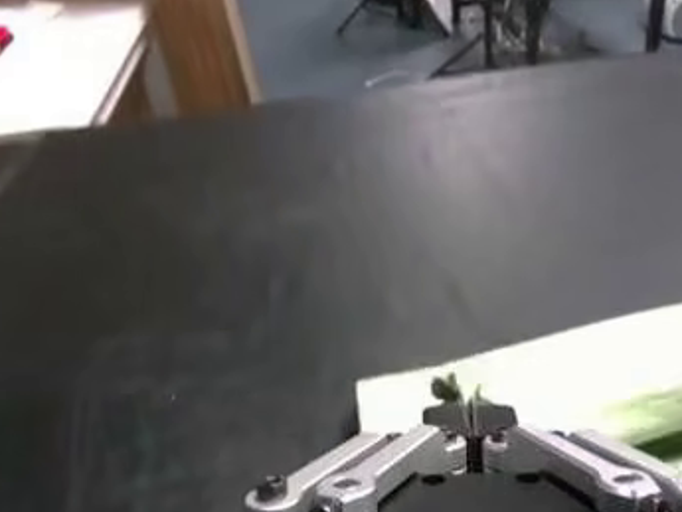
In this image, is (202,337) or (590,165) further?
(590,165)

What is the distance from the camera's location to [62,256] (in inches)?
18.05

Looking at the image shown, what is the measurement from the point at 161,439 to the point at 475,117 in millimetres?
355

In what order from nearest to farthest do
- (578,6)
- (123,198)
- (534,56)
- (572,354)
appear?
(572,354) → (123,198) → (534,56) → (578,6)

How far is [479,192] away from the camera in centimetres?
44.3

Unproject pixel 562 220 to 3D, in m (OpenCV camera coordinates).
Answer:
(0.143, -0.023, 0.404)

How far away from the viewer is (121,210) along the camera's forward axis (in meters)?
0.496

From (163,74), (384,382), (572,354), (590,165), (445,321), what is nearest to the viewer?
(572,354)

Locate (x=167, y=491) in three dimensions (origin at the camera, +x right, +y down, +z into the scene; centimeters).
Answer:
(-7.3, 10.0, 29.0)

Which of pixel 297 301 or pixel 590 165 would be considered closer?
pixel 297 301

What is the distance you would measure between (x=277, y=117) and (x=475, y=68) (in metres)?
2.236

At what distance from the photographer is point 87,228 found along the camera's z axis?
48.2cm

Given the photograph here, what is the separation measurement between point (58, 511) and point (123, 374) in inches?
3.10

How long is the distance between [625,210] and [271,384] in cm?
24.8

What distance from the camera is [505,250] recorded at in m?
0.389

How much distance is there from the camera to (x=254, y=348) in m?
0.355

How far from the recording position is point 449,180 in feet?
1.520

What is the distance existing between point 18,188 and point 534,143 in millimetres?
401

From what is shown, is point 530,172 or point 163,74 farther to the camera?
point 163,74

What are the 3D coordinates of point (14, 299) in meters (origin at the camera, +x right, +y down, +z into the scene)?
(-0.195, 0.027, 0.427)

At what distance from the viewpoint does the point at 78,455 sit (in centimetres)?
31.6

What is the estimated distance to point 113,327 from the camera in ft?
1.279
